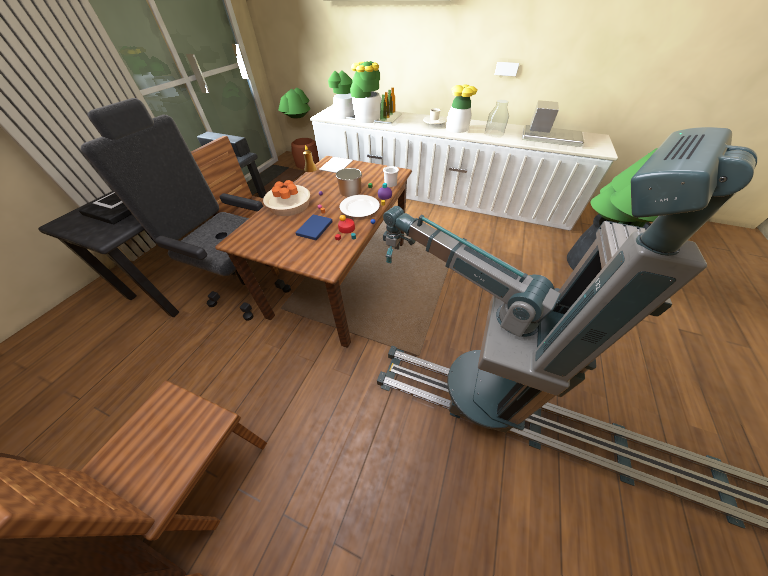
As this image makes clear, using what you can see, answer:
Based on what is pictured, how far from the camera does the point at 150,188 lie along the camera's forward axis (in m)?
1.62

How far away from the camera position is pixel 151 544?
127.4 centimetres

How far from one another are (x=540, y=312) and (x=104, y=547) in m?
1.87

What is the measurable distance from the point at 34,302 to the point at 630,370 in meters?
4.37

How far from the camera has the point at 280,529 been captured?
130.3cm

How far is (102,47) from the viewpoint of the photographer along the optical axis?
1918 mm

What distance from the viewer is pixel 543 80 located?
2579 mm

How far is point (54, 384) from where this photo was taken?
1790 mm

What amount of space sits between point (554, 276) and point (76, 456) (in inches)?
136.68

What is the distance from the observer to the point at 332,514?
1.34 meters

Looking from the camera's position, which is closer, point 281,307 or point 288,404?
point 288,404

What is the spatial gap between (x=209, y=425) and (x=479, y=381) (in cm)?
132.2

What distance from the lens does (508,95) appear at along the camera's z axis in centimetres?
275.2

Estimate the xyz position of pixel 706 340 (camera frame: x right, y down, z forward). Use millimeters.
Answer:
(2303, 375, 1945)

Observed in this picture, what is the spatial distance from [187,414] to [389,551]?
1.10m

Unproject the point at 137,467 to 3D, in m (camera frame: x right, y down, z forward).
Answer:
(-0.967, 0.704, 1.068)

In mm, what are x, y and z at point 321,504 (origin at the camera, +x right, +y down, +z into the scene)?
(-313, 1084, 1363)

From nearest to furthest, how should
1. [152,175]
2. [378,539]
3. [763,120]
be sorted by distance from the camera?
[378,539] → [152,175] → [763,120]

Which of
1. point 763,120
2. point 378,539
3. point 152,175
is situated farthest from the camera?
point 763,120

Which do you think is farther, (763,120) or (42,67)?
(763,120)

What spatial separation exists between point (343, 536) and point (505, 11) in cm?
392.8

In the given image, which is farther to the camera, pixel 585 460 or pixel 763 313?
pixel 763 313

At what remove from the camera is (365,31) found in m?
2.81
